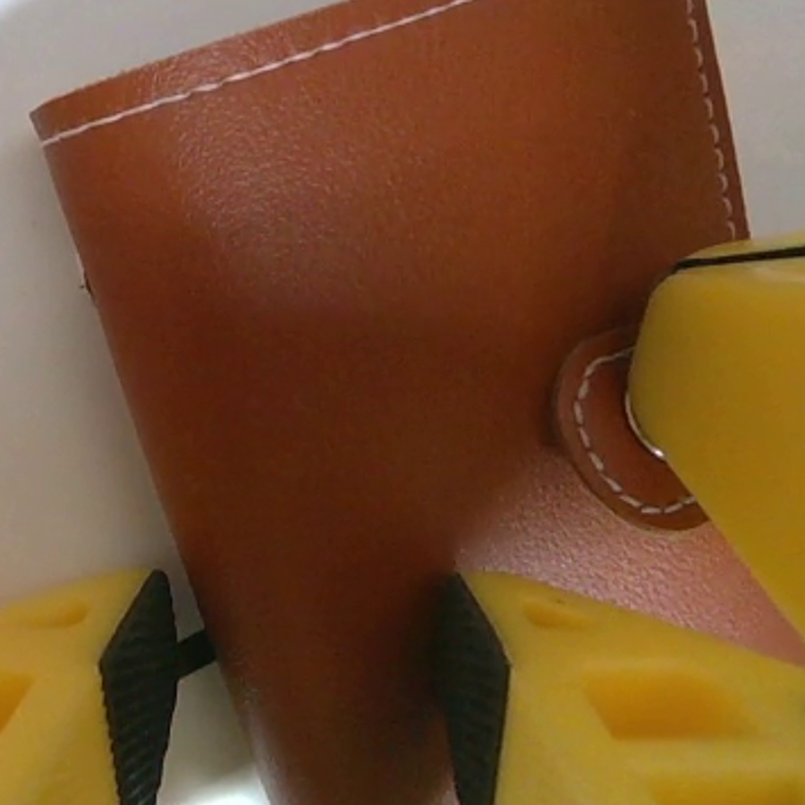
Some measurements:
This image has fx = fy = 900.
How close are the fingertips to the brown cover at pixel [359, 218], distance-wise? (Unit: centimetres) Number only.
4.2
